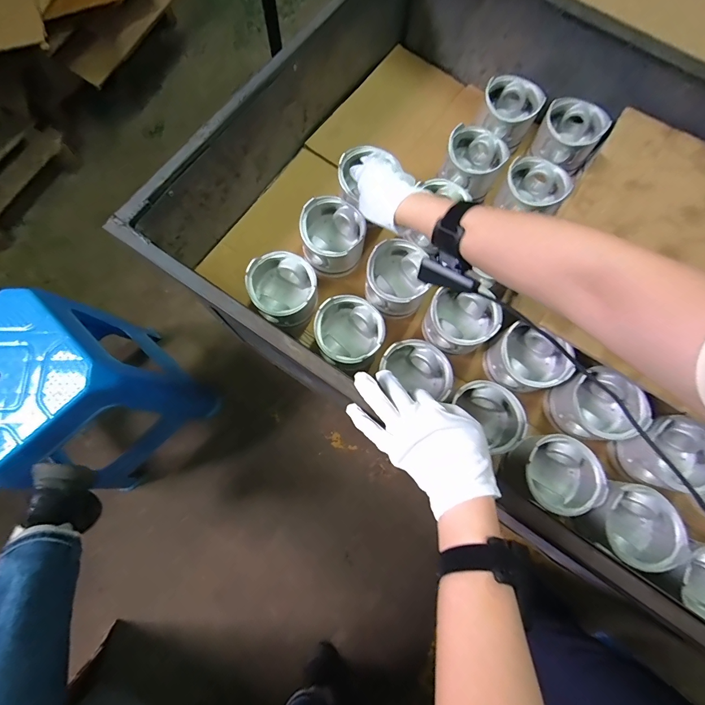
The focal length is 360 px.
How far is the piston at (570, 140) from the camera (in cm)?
66.6
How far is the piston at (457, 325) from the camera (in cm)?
56.7
